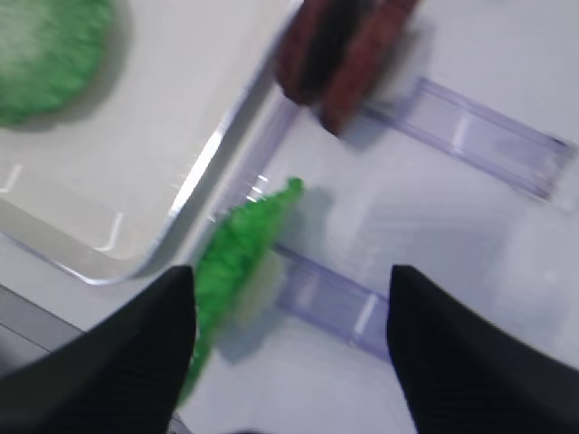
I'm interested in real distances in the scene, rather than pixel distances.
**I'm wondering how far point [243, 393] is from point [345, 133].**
About 168 mm.

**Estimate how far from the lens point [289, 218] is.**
About 265 mm.

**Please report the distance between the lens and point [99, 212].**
About 272 mm.

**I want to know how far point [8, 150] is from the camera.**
About 277 mm.

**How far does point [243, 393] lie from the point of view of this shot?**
About 268 mm.

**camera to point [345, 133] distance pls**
About 263 mm.

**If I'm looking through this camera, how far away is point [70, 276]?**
About 276 mm.

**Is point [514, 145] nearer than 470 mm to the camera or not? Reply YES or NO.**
YES.

